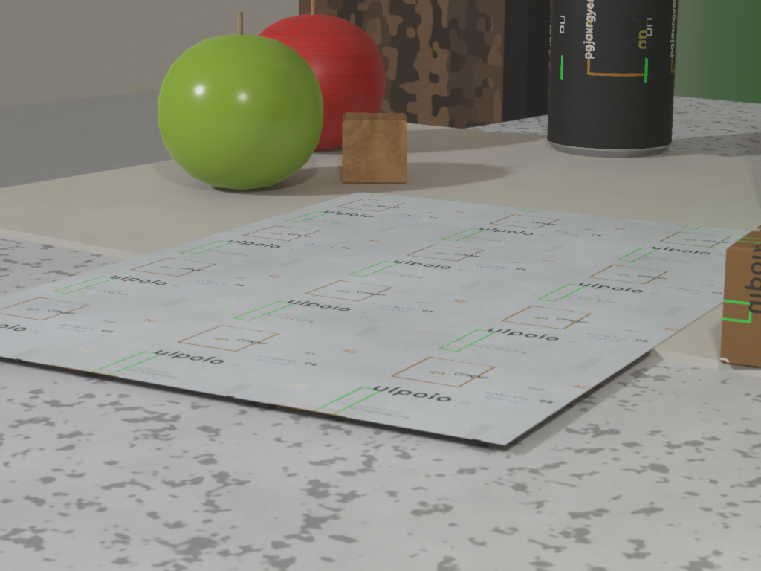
distance from camera to the surface at [279, 255] - 62 cm
camera-to-surface at [222, 401] distance - 45 cm
the block at [374, 148] z distance from camera - 78 cm
distance camera to the surface at [583, 285] - 58 cm
which farther the surface at [635, 233] vs the surface at [544, 103] - The surface at [544, 103]
the surface at [649, 551] distance from viewpoint - 35 cm
